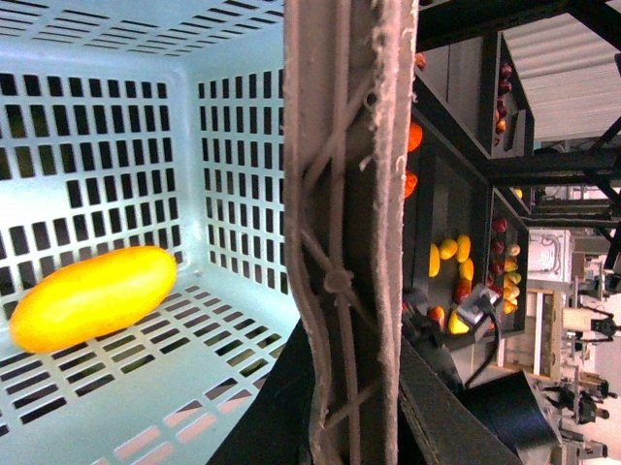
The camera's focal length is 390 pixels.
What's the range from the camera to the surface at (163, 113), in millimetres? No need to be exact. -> 330
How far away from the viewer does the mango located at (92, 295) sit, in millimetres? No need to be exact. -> 270
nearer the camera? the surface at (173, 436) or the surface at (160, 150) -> surface at (173, 436)
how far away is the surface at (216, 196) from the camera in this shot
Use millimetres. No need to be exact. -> 350
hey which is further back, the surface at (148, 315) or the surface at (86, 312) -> surface at (148, 315)
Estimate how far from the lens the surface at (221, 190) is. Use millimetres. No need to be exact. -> 343
